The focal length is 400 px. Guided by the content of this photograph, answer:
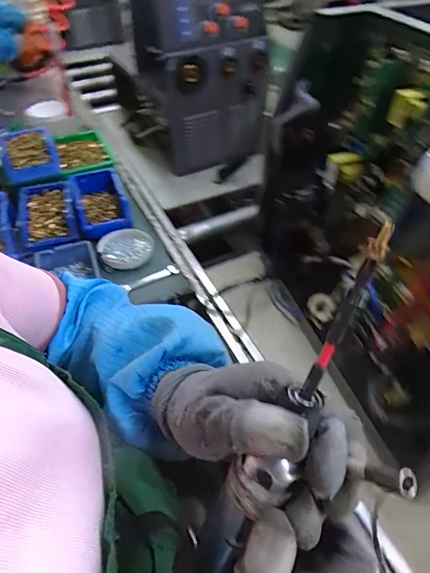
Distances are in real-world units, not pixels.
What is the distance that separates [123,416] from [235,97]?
34.67 inches

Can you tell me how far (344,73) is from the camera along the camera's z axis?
0.57 meters

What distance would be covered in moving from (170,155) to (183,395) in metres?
0.93

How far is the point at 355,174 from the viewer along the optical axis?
0.56 m

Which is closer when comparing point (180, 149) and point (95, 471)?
point (95, 471)

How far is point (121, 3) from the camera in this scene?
1463mm

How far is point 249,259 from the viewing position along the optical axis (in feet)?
2.69

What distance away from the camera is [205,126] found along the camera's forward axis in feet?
3.07

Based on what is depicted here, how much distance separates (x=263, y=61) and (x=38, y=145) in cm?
54.9

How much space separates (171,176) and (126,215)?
0.26 meters

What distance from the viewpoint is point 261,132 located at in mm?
1019

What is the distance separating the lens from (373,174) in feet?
1.74

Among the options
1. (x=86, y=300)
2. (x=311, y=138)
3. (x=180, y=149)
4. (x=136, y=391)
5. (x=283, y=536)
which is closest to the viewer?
(x=283, y=536)

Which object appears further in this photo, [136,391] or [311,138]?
[311,138]

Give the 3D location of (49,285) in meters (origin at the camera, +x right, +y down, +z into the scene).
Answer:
(-0.145, -0.001, 0.349)

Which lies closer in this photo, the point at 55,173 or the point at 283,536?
the point at 283,536

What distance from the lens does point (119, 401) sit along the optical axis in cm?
28.7

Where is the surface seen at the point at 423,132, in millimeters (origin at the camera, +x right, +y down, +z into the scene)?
(241, -178, 460)

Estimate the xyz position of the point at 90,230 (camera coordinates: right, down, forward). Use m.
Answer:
(-0.253, -0.114, 0.810)

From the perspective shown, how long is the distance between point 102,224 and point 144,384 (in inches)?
23.62

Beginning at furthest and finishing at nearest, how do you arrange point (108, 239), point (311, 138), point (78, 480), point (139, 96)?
point (139, 96)
point (108, 239)
point (311, 138)
point (78, 480)

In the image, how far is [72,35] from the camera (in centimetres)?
165.6

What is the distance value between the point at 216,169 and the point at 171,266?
14.98 inches
